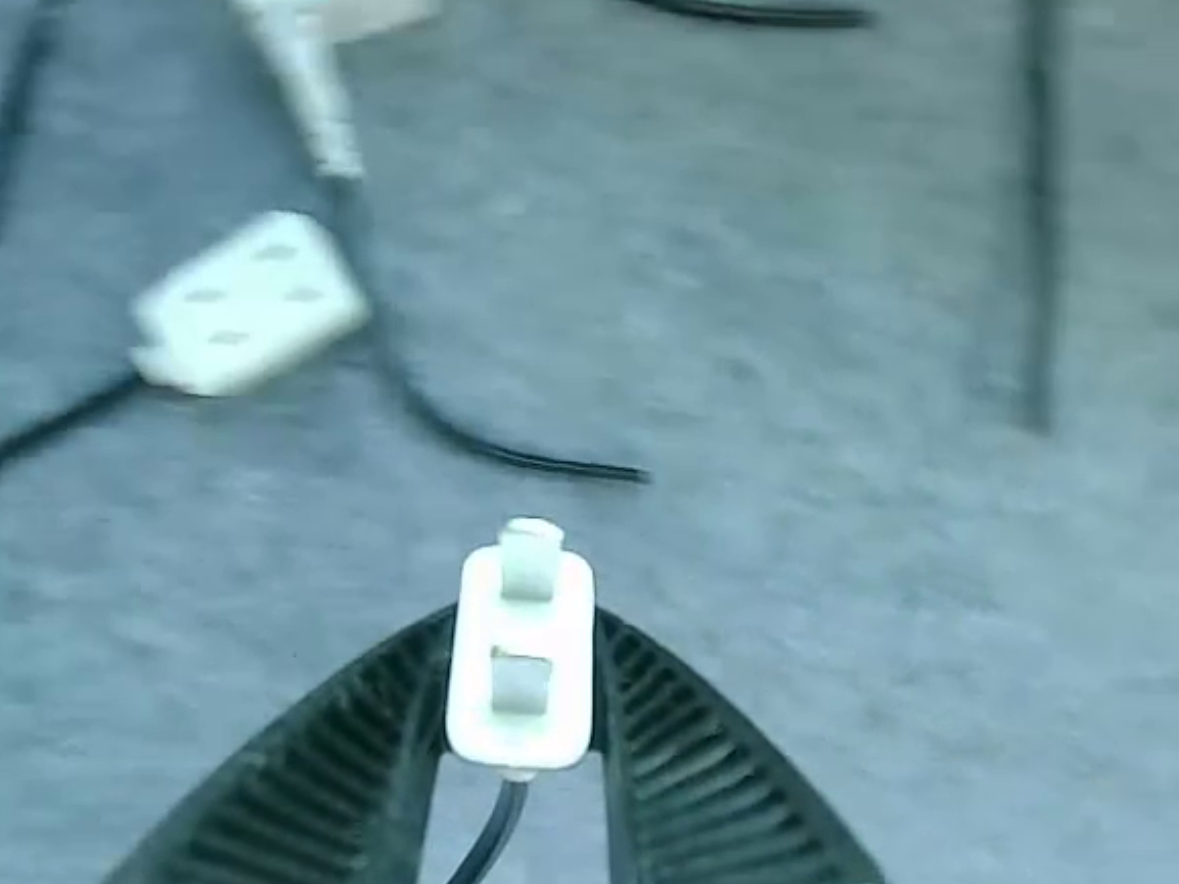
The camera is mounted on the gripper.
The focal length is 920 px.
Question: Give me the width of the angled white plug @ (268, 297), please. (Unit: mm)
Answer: 35 millimetres

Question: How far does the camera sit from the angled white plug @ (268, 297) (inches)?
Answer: 9.2 inches

